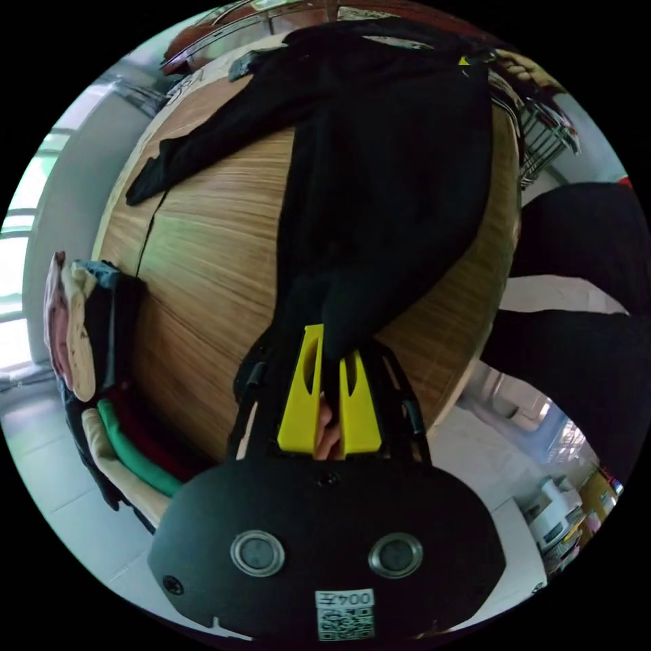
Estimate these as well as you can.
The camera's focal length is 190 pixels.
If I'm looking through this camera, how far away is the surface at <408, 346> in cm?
22.5 centimeters

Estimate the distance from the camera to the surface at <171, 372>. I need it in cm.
32.8 centimeters

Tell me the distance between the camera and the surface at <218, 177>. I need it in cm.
26.6 centimeters

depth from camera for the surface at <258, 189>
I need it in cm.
25.3 centimeters

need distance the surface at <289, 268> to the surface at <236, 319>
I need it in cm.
12.0 centimeters

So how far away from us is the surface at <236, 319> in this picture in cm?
28.0 centimeters

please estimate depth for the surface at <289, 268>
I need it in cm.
24.4 centimeters

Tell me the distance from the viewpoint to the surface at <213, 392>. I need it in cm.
30.4 centimeters

